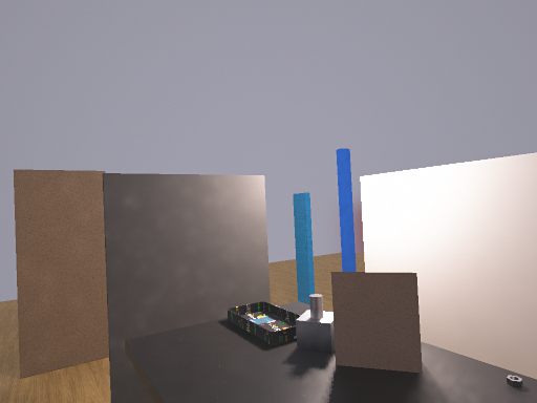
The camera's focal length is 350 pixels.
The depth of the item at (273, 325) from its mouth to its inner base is 28 mm.
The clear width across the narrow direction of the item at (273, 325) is 118 mm.
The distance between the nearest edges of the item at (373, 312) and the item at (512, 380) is 127 mm.
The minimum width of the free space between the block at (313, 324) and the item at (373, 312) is 11 mm.
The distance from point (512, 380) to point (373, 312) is 230 mm.
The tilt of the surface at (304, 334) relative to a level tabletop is 90°.
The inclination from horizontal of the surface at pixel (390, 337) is 90°.
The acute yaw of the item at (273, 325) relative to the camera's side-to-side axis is 58°.
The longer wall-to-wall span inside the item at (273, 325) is 236 mm.
